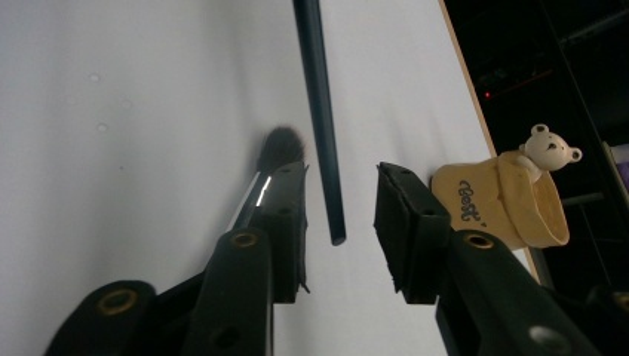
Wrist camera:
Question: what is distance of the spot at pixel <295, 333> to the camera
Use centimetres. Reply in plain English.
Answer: That's 15.6cm.

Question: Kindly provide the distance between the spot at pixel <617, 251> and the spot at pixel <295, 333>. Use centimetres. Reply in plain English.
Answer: They're about 166.7cm apart.

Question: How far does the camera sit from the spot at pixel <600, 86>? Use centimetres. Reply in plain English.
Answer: It's 134.6cm away.

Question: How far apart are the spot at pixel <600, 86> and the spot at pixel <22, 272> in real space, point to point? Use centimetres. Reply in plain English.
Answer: Approximately 184.9cm.

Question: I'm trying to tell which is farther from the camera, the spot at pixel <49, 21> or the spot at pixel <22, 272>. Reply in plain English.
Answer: The spot at pixel <49, 21> sits farther back.

